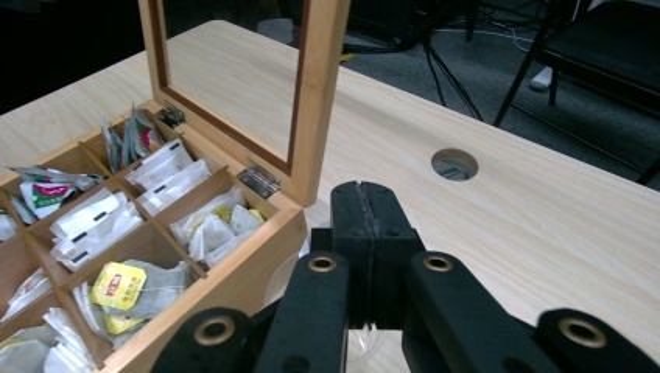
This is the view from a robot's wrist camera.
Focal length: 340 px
Ignore everything else; how wide is the yellow tag located at x=120, y=282? (in centimetres) Number only.
Answer: 3
From this vantage point, how far off is the box located at x=273, y=174? (in centimetres) Number only.
Answer: 26
What distance separates the yellow tag located at x=120, y=282 from the camera? (in centimetres) Number only.
Answer: 23
